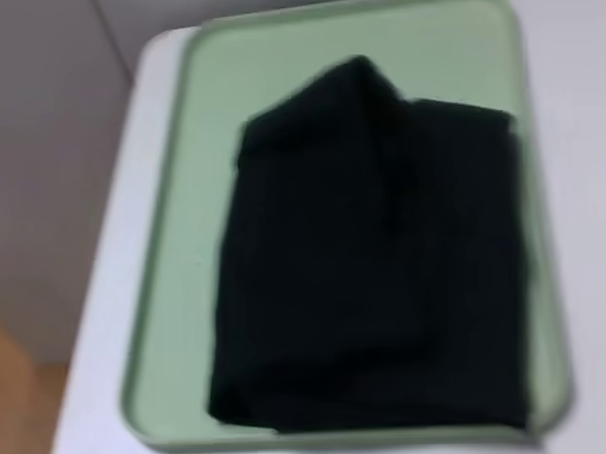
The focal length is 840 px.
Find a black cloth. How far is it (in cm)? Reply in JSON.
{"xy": [374, 279], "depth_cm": 48.9}
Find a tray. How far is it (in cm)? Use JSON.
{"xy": [445, 42], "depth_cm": 66.4}
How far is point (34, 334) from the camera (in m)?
1.286
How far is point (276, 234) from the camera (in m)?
0.529
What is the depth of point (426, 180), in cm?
53.6
